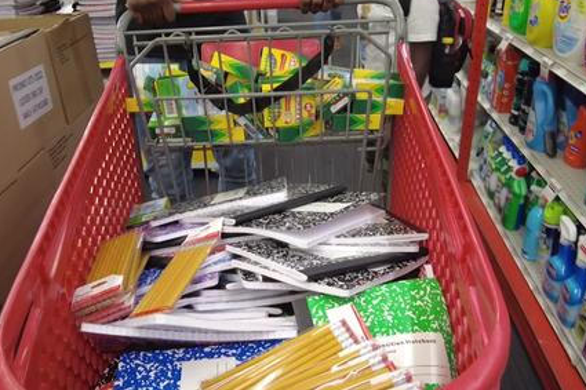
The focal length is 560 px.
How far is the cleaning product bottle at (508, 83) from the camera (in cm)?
248.6
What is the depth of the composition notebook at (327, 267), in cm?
106.7
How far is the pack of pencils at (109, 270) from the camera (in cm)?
96.5
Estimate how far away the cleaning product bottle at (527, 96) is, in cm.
227.9
